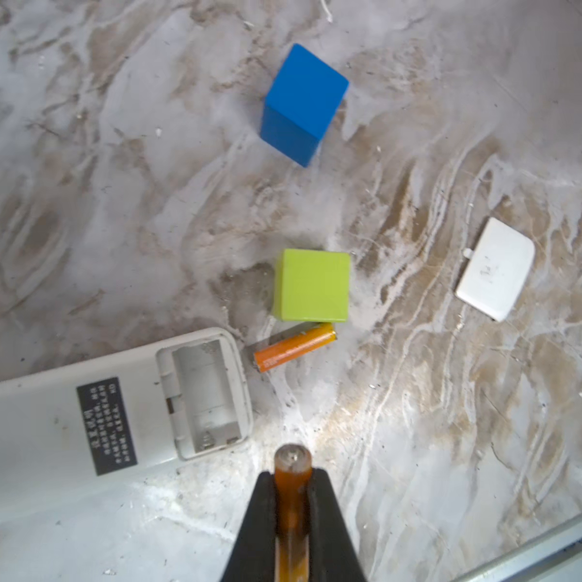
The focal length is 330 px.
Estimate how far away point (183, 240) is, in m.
0.164
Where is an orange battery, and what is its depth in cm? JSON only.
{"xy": [318, 336], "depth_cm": 16.5}
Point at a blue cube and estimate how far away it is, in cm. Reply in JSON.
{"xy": [309, 88], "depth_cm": 14.4}
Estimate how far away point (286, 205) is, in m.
0.172
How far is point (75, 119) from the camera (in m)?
0.157
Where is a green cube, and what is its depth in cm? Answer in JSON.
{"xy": [312, 273], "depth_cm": 14.4}
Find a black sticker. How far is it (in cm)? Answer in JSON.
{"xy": [98, 396], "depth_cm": 14.1}
